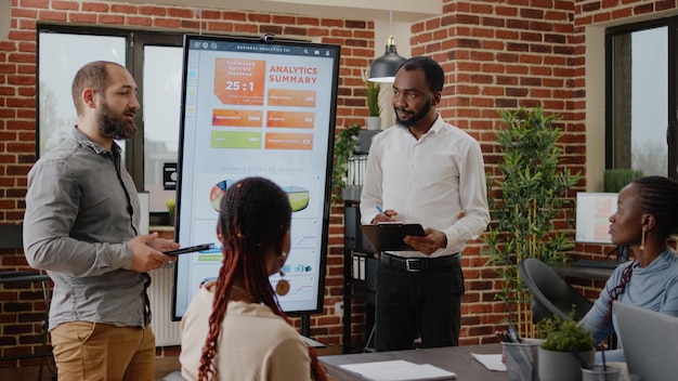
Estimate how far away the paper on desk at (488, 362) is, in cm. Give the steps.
Edge pixels: (471, 353), (506, 370)
Actual size ≈ 11.7 cm
Apparent size = √((506 - 471)² + (370 - 353)²) = 39 px
Focal length ≈ 930 px
Depth = focal length × actual size / apparent size = 930 × 11.7 / 39 = 279.0 cm
